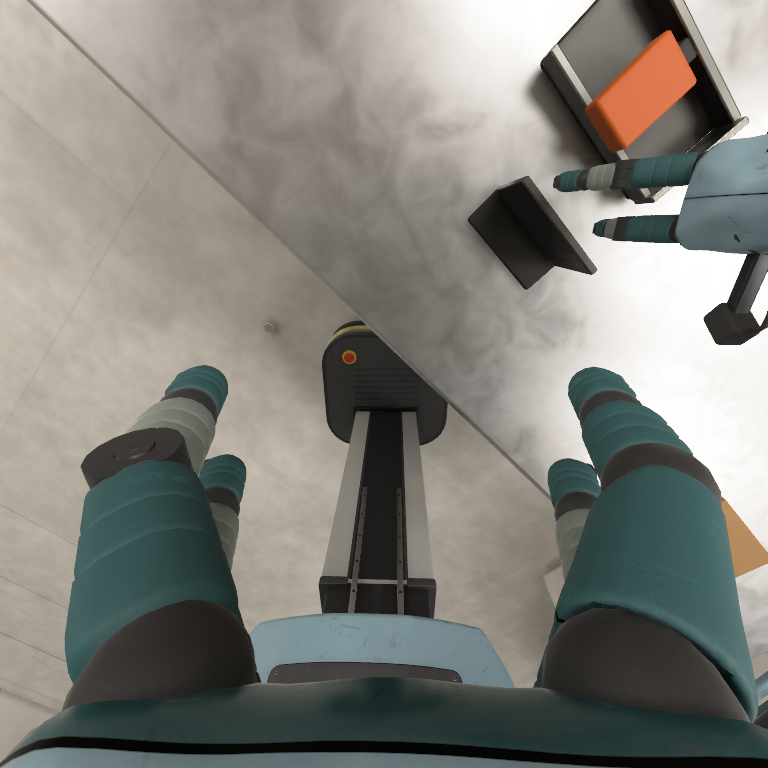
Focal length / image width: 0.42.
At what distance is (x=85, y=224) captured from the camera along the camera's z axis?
122.9 cm

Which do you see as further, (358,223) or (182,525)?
(358,223)

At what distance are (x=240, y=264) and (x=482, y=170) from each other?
3.605 ft

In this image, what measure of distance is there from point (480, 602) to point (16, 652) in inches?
126.33

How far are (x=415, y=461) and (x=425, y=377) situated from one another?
0.492 metres

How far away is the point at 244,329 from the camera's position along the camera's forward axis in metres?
1.374

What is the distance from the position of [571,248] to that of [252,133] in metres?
0.372

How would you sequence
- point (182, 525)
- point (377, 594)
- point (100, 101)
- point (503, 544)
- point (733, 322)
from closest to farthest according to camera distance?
1. point (182, 525)
2. point (733, 322)
3. point (377, 594)
4. point (100, 101)
5. point (503, 544)

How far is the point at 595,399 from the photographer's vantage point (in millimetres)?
96

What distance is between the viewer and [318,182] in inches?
16.17

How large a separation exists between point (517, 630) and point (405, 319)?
7.998 ft

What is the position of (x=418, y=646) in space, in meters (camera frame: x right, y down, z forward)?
(0.037, 0.281, 0.369)

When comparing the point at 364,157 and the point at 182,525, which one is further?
the point at 364,157

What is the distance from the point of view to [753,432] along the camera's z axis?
533mm

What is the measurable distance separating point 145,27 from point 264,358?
1.125m

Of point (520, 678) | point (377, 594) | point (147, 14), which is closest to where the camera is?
point (147, 14)

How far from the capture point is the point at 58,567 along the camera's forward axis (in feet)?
6.603

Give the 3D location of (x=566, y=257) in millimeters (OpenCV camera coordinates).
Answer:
(198, -137, 374)

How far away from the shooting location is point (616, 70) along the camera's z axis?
1.150 feet

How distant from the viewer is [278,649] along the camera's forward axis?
0.374 m

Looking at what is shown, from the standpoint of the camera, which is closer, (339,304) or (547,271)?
(547,271)

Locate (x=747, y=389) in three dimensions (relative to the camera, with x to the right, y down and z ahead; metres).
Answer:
(0.532, 0.008, 0.504)

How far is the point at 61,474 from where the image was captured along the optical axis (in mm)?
1717
